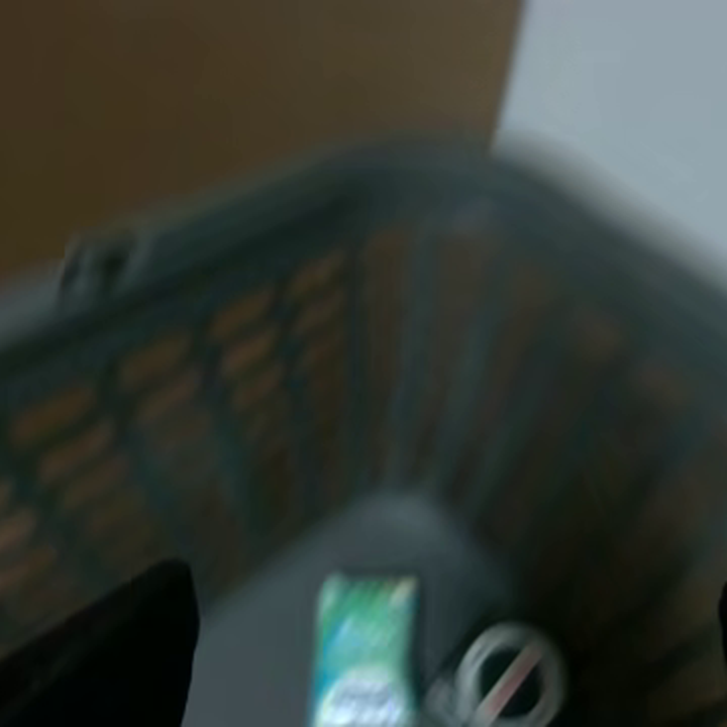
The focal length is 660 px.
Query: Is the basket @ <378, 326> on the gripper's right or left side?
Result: From what I can see, left.
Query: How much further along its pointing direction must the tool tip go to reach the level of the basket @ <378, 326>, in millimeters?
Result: The basket @ <378, 326> is 236 mm ahead.
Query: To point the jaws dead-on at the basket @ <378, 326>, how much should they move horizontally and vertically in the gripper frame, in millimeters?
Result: It's 39 mm to the left and 57 mm down in the gripper's frame.
